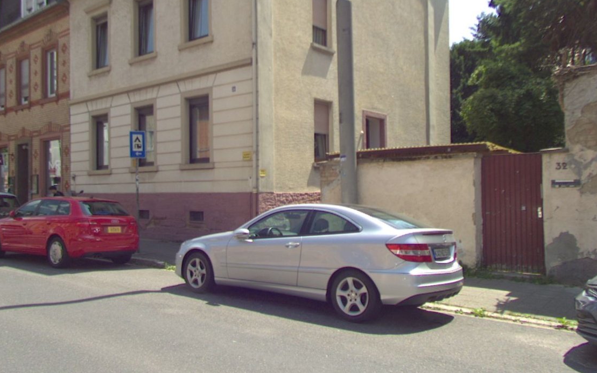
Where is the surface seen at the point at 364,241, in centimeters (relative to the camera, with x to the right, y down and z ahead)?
(78, 64, 650)

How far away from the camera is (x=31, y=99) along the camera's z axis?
19.9m

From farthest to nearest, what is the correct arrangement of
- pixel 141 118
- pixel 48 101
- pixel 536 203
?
pixel 48 101, pixel 141 118, pixel 536 203

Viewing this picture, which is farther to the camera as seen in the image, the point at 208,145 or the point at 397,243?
the point at 208,145

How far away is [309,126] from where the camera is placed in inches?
574

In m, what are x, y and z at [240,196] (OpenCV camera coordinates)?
(-1.43, 0.24, 13.13)

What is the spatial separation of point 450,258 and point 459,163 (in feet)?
10.8

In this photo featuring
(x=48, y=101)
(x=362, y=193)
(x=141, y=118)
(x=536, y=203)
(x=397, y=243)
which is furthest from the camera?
(x=48, y=101)

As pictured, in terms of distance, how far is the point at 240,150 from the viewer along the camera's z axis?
13.1 metres

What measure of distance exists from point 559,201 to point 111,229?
8009 millimetres

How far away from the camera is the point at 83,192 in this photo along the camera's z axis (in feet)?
57.6

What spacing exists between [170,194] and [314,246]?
8.73m

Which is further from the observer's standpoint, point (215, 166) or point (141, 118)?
point (141, 118)

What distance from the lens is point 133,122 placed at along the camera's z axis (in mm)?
15891

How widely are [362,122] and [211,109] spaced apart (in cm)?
524

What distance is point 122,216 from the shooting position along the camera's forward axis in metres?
10.9

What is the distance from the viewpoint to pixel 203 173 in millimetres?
13930

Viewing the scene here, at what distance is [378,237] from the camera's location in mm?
6439

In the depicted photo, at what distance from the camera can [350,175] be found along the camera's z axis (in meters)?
10.8

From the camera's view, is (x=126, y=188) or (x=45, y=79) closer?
(x=126, y=188)

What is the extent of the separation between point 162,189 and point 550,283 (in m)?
10.0

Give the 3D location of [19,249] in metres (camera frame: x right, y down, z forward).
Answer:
(-5.93, 1.31, 10.95)

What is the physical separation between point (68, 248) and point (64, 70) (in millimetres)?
10553
